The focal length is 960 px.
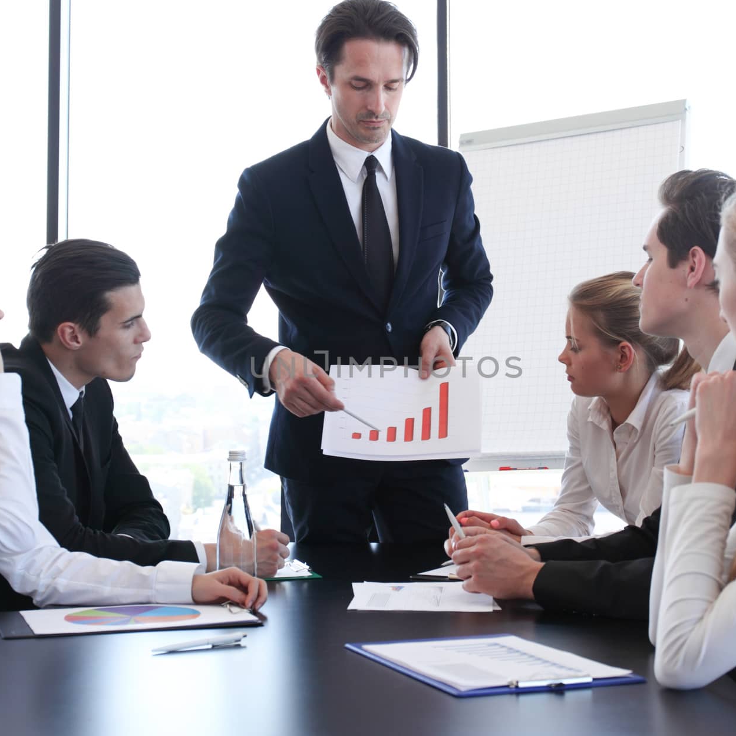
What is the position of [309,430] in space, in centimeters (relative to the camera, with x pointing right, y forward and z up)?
(-13, 223, -14)

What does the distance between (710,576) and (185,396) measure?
9.22 ft

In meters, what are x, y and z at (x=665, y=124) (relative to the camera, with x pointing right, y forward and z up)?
(1.03, 3.32, 0.84)

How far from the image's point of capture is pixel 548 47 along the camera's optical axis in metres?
3.66

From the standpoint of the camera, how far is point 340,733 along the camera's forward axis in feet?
2.81

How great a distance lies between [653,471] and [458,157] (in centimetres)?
102

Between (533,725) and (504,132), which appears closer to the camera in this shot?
(533,725)

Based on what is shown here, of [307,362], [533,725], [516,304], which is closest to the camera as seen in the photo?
[533,725]

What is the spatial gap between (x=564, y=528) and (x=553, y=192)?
1614 millimetres

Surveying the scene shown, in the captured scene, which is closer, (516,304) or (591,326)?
(591,326)

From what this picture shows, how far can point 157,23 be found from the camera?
378cm

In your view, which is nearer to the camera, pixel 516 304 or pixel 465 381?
pixel 465 381

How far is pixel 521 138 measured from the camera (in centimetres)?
349

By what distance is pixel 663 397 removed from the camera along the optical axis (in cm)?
206

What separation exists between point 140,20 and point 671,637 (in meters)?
3.44

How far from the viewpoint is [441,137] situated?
143 inches

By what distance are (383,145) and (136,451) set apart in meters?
1.77

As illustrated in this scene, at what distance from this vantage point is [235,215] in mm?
2411

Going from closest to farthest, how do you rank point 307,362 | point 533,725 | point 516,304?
point 533,725, point 307,362, point 516,304

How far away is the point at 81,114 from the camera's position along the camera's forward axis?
148 inches

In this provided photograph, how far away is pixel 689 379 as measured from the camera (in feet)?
6.72

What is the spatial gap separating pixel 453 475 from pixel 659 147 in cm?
168

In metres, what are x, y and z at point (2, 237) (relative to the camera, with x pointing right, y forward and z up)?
(-1.41, 3.73, 0.50)
